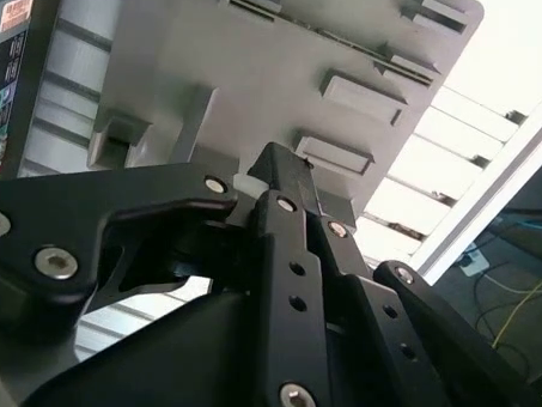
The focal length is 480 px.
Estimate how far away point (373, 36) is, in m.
0.30
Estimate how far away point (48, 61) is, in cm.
33.0
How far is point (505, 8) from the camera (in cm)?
30.0
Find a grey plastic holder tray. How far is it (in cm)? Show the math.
Position in the image: (267, 31)
Edges: (120, 16), (432, 97)
Apparent size = sqrt((432 - 120)**2 + (97 - 16)**2) = 322 px
Physical size ~ 21.5 cm
Distance = focal length * physical size / apparent size = 480 * 21.5 / 322 = 32.0 cm
